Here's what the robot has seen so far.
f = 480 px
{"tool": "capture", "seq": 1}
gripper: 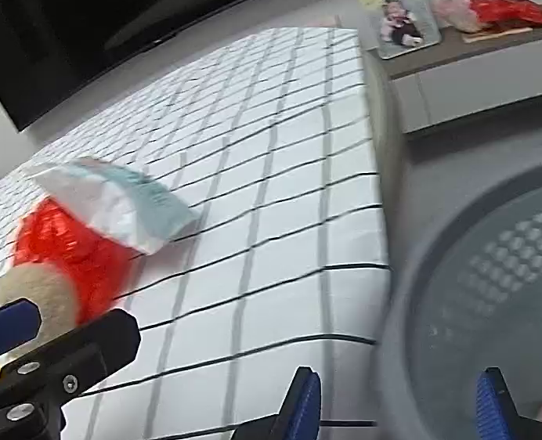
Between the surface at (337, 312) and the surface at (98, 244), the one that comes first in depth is the surface at (337, 312).
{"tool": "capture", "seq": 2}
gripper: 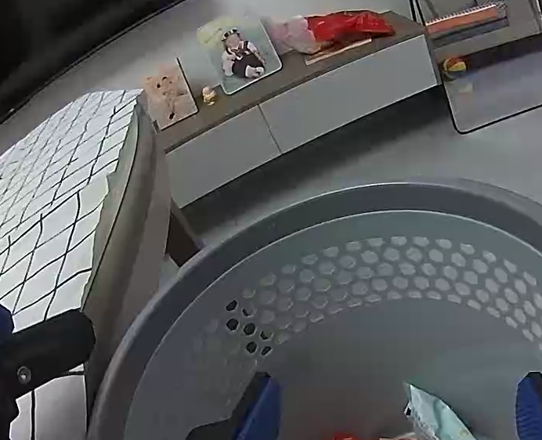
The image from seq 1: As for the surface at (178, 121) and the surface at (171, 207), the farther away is the surface at (178, 121).
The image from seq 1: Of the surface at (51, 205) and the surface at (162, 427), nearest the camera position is the surface at (162, 427).
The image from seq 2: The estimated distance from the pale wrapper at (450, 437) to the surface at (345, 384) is 9.2 cm.
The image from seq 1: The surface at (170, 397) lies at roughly 22.2 cm from the camera.
